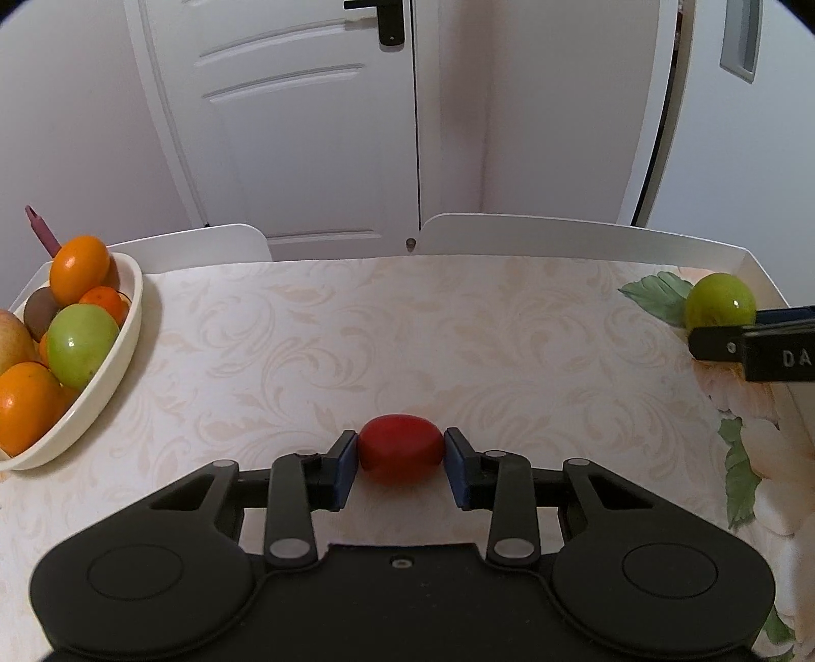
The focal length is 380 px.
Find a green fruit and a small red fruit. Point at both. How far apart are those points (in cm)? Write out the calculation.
Green fruit: at (82, 344), depth: about 16.0 cm
Small red fruit: at (400, 451), depth: about 13.7 cm
Offset across the image: about 18.7 cm
Depth offset = 16.0 - 13.7 = 2.3 cm
Distance = sqrt(offset across the image^2 + depth offset^2) = sqrt(18.7^2 + 2.3^2) = 18.8 cm
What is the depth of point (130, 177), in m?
0.821
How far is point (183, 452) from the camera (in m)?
0.169
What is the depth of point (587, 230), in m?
0.224
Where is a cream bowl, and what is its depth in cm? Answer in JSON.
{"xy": [125, 326], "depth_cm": 18.4}
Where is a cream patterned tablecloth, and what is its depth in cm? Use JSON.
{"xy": [408, 331], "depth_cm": 21.4}
